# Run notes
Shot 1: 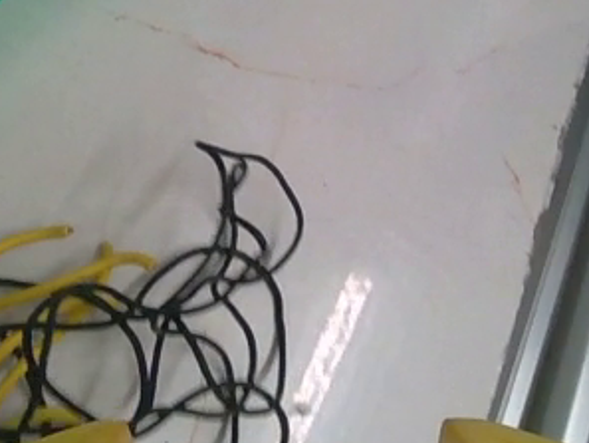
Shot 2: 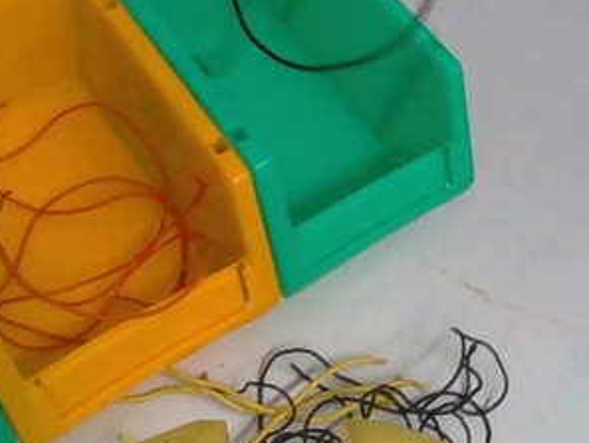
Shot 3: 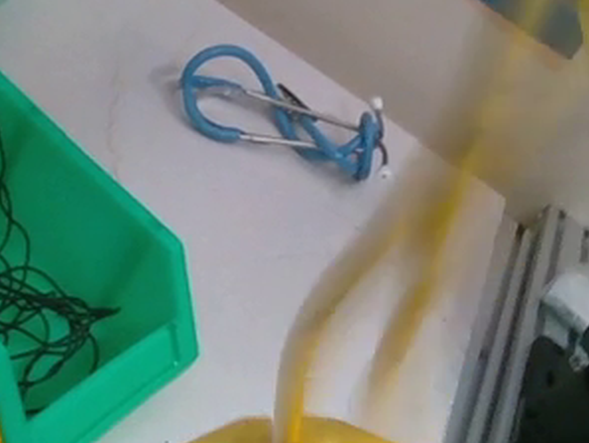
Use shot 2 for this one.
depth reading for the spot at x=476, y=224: 420 millimetres
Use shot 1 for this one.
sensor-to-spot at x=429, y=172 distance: 241 millimetres
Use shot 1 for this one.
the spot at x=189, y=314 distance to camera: 197 millimetres
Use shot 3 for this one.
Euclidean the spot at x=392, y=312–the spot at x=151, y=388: 222 millimetres
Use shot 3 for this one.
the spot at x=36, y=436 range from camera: 316 millimetres
